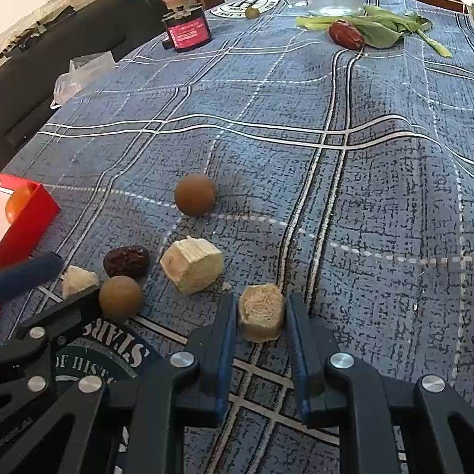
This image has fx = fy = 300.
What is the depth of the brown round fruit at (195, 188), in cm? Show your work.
True size ≈ 2.3 cm
Opposite edges: (195, 173), (195, 216)
Size in the image = 216 - 173 = 43 px
Depth = focal length · true size / size in the image = 300 · 2.3 / 43 = 16.0 cm
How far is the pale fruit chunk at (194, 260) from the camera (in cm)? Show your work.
True size ≈ 2.4 cm
Opposite edges: (171, 280), (213, 245)
Size in the image = √((213 - 171)² + (280 - 245)²) = 55 px
Depth = focal length · true size / size in the image = 300 · 2.4 / 55 = 13.1 cm
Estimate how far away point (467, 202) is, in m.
0.12
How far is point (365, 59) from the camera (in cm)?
23.6
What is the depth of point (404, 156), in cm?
14.5
